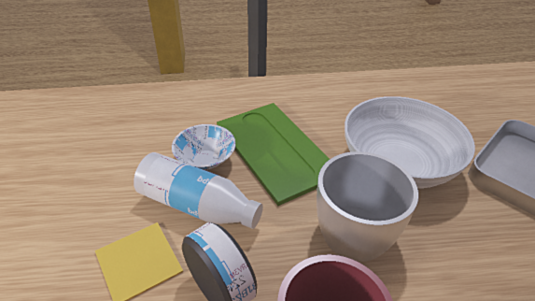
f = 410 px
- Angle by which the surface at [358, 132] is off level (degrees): 52 degrees
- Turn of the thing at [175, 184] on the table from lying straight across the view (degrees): 25 degrees
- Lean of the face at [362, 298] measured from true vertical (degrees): 1 degree
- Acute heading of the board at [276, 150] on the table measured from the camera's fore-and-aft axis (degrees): 31 degrees
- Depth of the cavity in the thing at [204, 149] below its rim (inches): 1in
